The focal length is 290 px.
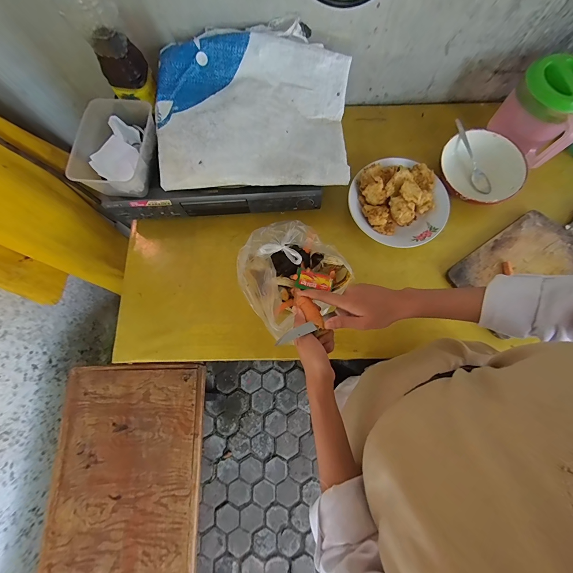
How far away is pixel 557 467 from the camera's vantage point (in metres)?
0.17

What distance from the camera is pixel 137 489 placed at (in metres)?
0.77

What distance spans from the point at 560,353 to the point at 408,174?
459mm

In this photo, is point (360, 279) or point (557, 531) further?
point (360, 279)

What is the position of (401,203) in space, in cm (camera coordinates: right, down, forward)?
(23.4, -17.0, 57.8)

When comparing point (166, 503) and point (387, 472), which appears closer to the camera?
point (387, 472)

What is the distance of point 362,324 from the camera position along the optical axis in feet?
1.31

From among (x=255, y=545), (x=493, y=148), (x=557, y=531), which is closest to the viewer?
(x=557, y=531)

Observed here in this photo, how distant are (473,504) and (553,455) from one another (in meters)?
0.06

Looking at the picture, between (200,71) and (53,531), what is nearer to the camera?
(200,71)

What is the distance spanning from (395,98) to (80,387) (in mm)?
1107

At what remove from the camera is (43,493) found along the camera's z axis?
87.7cm

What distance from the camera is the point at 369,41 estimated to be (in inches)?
22.05

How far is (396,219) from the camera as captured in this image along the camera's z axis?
59.1 cm

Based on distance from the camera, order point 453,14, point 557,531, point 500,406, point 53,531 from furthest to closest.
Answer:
point 53,531, point 453,14, point 500,406, point 557,531

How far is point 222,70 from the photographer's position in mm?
526

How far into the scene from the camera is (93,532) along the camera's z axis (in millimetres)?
740

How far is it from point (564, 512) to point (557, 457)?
0.03 metres

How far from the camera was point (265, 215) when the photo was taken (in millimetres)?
621

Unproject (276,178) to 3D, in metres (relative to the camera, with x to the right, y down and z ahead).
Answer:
(-0.017, -0.195, 0.519)

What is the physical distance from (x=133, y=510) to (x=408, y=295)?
0.86 metres

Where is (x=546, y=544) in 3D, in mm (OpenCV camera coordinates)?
(139, 137, 154)

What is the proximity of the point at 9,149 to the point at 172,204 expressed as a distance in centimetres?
36.1
